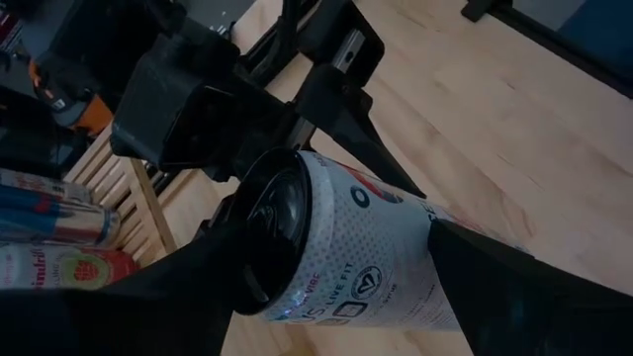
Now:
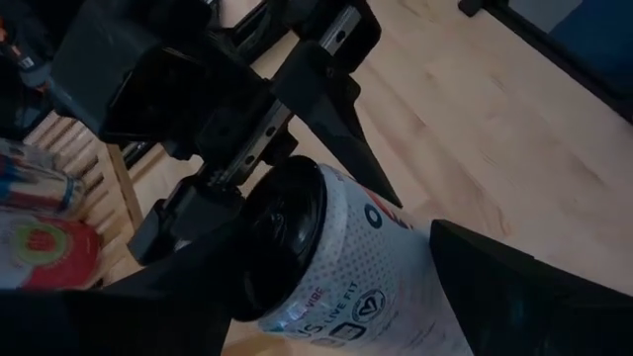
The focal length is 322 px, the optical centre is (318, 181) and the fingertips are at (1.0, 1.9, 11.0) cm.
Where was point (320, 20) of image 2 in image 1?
[330, 44]
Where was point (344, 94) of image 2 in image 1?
[359, 106]
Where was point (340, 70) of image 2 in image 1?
[353, 86]
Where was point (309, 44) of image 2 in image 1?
[323, 67]
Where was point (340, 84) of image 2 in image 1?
[355, 98]
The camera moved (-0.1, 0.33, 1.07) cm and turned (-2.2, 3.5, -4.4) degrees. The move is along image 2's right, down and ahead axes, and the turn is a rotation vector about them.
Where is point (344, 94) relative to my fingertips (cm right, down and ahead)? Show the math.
Same point in image 1: (359, 106)
Lens distortion: small
Without the rotation = (359, 106) rotated by (2.2, -3.5, 4.4) degrees = (346, 96)
Disparity in x = 346 - 344 = 2 px, too small to triangulate
Estimated depth ~ 16.8 cm
Right of the camera = (x - centre x) * depth / focal length = (344 - 318) * 16.8 / 322 = 1.4 cm
Down from the camera = (y - centre y) * depth / focal length = (94 - 181) * 16.8 / 322 = -4.5 cm
Offset = (right, down, depth) - fingertips = (1.4, -4.5, 16.8) - (1.0, 1.9, 11.0) = (0.4, -6.4, 5.8) cm
Between the fingers? no
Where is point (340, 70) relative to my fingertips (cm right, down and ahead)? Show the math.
Same point in image 1: (353, 86)
Lens distortion: small
Without the rotation = (353, 86) rotated by (2.2, -3.5, 4.4) degrees = (341, 75)
Disparity in y = 75 - 70 = 5 px, too small to triangulate
Estimated depth ~ 16.1 cm
Right of the camera = (x - centre x) * depth / focal length = (340 - 318) * 16.1 / 322 = 1.1 cm
Down from the camera = (y - centre y) * depth / focal length = (70 - 181) * 16.1 / 322 = -5.6 cm
Offset = (right, down, depth) - fingertips = (1.1, -5.6, 16.1) - (1.0, 1.9, 11.0) = (0.1, -7.5, 5.1) cm
Between the fingers? no
